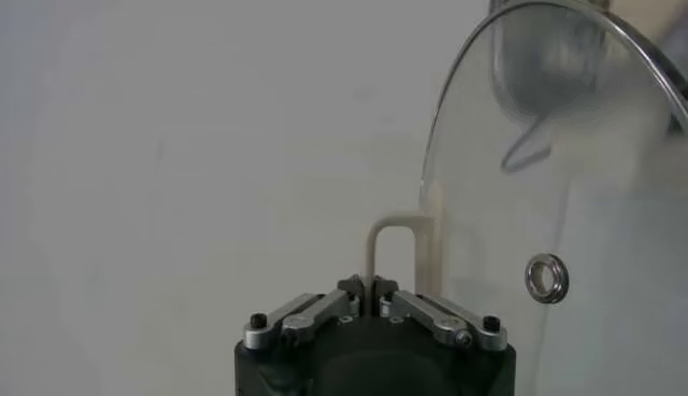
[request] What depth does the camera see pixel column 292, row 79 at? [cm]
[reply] 50.6cm.
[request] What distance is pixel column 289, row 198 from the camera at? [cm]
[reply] 51.6cm.
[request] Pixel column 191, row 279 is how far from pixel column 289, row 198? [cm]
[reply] 18.8cm.
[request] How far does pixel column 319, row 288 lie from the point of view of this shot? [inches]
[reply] 20.7in.
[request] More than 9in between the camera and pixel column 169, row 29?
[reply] Yes.
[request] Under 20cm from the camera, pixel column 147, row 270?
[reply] No.
